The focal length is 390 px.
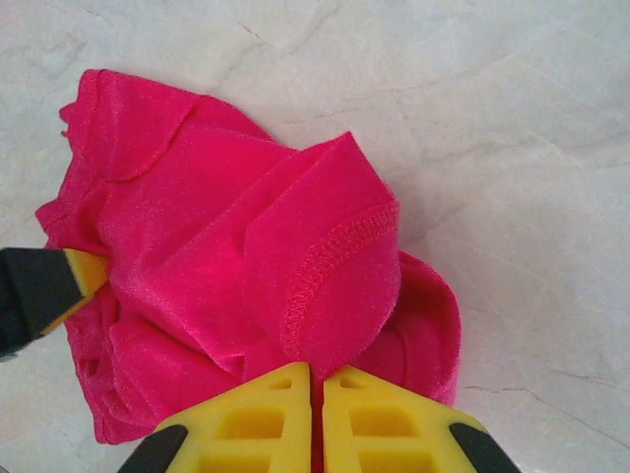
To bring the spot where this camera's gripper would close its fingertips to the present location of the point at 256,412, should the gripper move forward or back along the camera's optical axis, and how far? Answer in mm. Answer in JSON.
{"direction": "back", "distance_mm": 22}

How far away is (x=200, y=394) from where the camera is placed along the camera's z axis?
0.226 metres

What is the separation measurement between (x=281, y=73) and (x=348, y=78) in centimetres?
4.9

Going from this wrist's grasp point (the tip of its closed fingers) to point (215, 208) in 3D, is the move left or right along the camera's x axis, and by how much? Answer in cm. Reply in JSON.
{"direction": "left", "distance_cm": 6.2}

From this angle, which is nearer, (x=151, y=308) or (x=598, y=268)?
(x=598, y=268)

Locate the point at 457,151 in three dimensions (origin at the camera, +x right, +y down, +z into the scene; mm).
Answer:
(77, -45, 201)

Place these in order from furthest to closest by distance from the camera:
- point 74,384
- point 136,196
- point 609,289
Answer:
1. point 74,384
2. point 136,196
3. point 609,289

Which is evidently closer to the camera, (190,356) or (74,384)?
(190,356)

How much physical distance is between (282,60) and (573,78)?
163 mm

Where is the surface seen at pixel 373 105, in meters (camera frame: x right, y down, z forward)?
(0.036, -0.076, 0.222)

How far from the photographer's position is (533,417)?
18.7 centimetres

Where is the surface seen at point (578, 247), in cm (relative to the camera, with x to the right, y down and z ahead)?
(12.4, 0.5, 17.7)

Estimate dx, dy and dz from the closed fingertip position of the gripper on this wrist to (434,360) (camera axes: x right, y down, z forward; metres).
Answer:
(0.049, 0.014, 0.063)

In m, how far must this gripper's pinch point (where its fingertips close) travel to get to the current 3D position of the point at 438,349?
0.085

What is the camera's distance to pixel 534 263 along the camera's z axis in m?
0.185

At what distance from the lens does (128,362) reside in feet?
0.808

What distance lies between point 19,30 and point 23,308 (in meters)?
0.338

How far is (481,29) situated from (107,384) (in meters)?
0.334

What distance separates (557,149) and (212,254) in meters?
0.180

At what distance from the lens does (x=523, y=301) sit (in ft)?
0.616

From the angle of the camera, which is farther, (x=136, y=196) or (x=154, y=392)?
(x=136, y=196)

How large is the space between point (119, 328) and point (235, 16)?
8.98 inches

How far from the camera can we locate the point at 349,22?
227 mm

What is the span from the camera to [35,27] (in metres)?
0.390

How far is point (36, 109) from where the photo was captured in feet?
1.292

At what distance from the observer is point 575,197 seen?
0.177m

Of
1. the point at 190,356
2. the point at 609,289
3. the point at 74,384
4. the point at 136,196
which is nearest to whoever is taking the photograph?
the point at 609,289
